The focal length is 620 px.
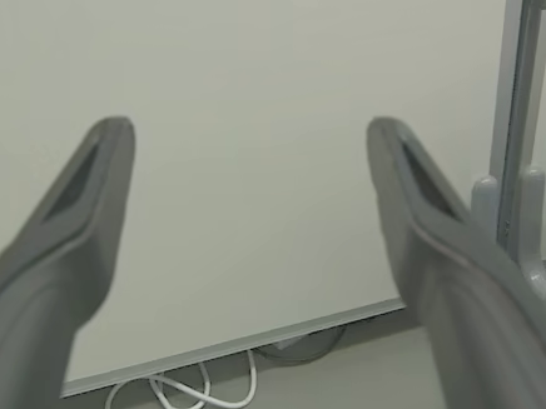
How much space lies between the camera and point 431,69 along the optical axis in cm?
74.7

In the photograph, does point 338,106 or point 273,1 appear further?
point 338,106

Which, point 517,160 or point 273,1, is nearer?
point 273,1

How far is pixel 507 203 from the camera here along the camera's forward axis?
899 mm

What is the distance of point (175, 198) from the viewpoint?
27.97 inches

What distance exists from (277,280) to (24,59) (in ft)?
1.36

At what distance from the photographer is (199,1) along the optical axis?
614 mm

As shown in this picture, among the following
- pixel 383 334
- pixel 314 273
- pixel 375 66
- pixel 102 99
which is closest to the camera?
pixel 102 99

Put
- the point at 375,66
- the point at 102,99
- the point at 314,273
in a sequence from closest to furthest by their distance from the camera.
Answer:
1. the point at 102,99
2. the point at 375,66
3. the point at 314,273

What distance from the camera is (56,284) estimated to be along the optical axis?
8.0 centimetres

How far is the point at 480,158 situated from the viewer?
0.84 metres

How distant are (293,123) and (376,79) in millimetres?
115

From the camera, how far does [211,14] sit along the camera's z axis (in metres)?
0.62

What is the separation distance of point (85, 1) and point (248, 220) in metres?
0.32

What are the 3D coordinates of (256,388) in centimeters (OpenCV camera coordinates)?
(-2.2, 24.1, 86.9)

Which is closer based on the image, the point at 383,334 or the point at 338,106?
the point at 338,106

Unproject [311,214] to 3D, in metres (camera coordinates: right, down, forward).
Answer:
(0.049, 0.011, 0.784)

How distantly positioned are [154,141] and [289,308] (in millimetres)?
305

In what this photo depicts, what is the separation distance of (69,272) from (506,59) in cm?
79.6

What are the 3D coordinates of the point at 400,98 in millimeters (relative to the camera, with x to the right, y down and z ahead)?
(159, -132, 750)

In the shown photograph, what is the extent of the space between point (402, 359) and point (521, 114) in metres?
0.38

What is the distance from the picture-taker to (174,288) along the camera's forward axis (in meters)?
0.77

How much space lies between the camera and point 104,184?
0.09 m
